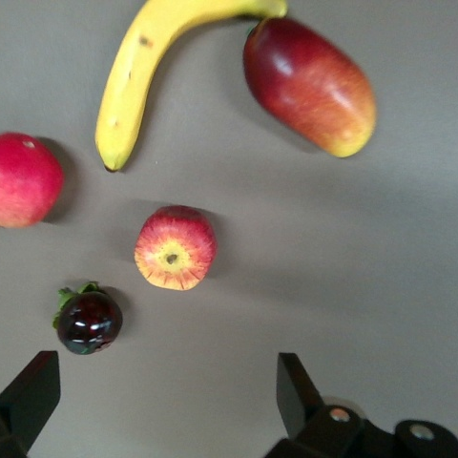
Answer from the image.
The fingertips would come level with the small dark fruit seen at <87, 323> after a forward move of 16.5 cm.
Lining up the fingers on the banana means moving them 1.2 cm to the left and 21.0 cm up.
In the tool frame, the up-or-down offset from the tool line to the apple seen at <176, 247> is 3.9 cm up.
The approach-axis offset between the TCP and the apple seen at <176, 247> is 13.2 cm.
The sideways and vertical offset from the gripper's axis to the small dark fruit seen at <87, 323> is 8.3 cm to the left and 3.4 cm down.
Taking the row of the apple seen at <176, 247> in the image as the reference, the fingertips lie below it.
